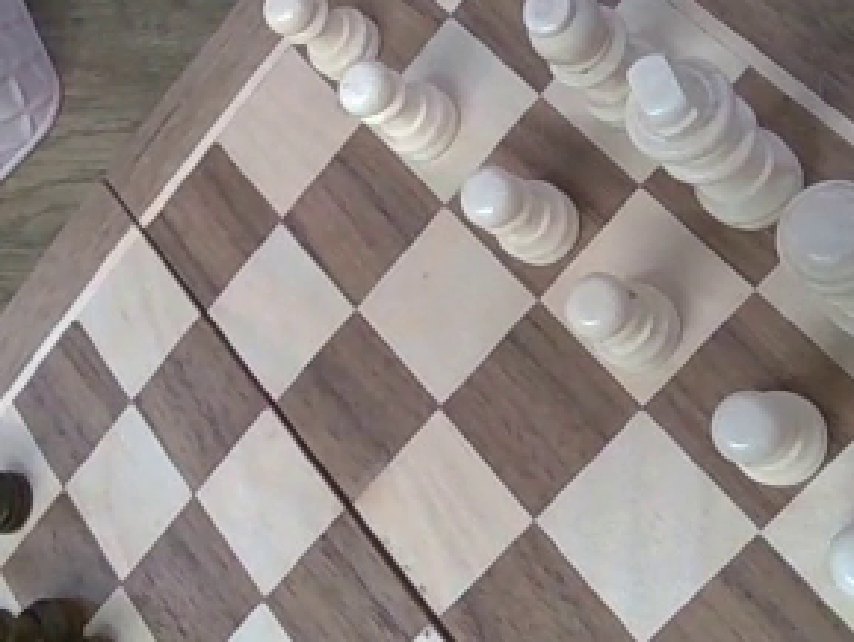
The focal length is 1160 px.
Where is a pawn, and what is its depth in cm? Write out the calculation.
Position in the image: (533, 220)
Endpoints: (496, 240), (546, 185)
Apparent size = sqrt((546 - 496)^2 + (240 - 185)^2) = 74 px
Physical size ≈ 1.5 cm
Depth = focal length * physical size / apparent size = 1160 * 1.5 / 74 = 23.5 cm
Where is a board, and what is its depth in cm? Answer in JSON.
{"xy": [302, 421], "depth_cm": 25.2}
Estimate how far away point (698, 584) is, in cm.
20.3
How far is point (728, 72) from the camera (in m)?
0.22
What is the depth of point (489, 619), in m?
0.22
